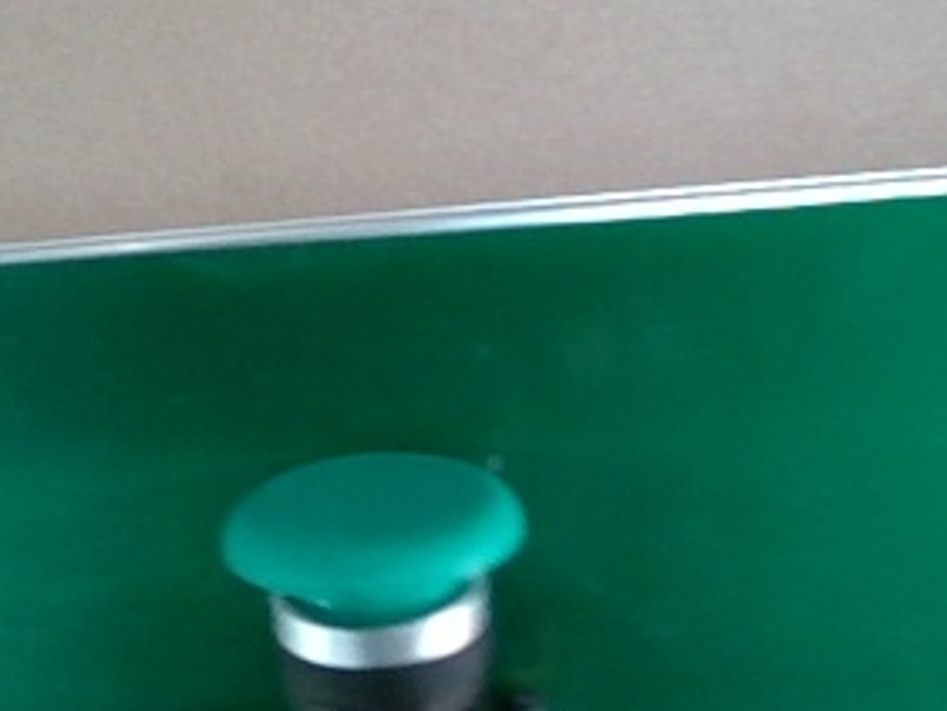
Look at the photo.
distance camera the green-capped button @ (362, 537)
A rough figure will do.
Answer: About 18 centimetres.
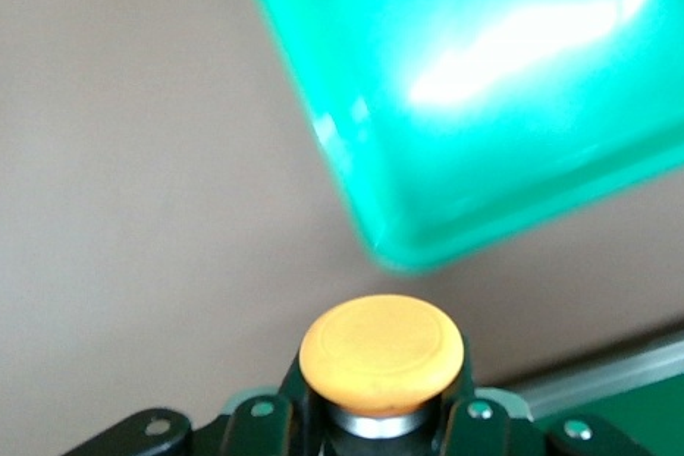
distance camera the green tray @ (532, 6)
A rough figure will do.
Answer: About 32 centimetres.
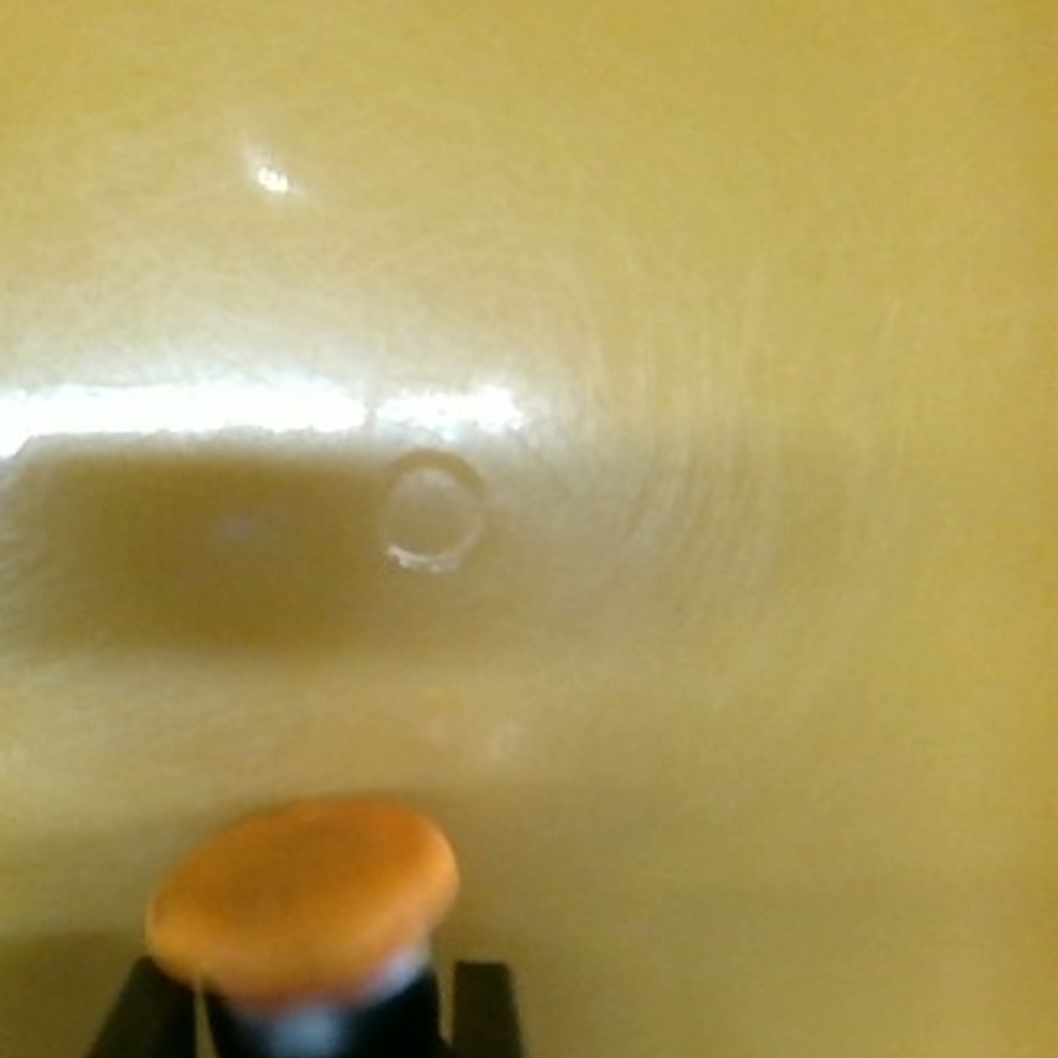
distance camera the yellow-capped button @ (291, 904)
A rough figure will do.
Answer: About 15 centimetres.
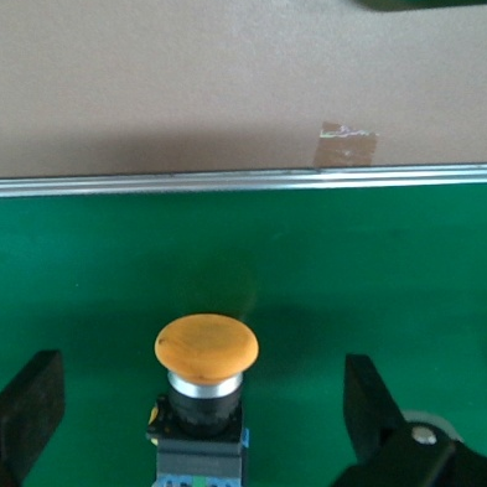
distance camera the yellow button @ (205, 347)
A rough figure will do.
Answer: About 18 centimetres.
